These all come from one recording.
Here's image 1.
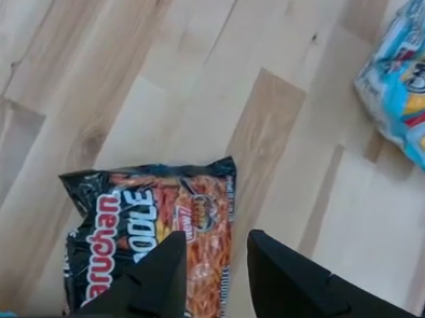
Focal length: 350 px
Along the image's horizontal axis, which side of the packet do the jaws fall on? left
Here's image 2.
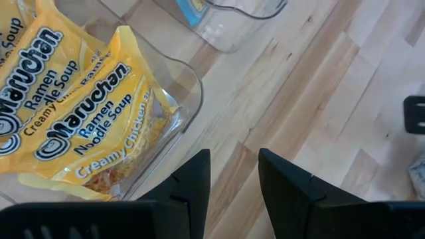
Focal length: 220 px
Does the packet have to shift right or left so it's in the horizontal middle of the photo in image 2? right
